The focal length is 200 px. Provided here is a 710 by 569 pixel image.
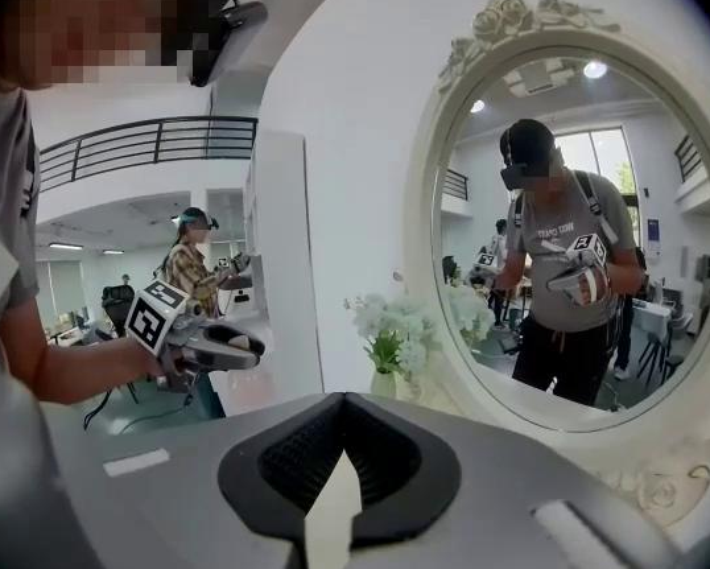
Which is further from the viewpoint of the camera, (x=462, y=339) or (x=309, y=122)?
(x=309, y=122)

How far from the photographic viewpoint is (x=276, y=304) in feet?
3.409

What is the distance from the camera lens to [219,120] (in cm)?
263.2

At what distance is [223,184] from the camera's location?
2647 millimetres

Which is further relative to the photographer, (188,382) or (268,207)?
(268,207)

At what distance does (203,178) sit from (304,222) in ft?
9.502

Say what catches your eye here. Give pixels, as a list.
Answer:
- ornate oval mirror (572, 215)

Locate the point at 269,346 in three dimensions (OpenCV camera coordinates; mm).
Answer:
(-516, 378, 1117)

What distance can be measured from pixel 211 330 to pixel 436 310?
39.1 cm

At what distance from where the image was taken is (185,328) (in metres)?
0.224

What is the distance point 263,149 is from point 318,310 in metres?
0.960

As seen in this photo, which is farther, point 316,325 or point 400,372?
point 316,325

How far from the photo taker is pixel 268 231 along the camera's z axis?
0.978m

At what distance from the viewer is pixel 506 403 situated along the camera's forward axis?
0.904 ft

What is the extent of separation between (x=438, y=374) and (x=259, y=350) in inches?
13.21

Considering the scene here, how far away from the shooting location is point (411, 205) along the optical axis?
377mm

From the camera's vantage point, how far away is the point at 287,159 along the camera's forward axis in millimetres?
974

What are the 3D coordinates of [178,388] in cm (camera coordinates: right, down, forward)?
(-26.7, 15.9, 21.8)
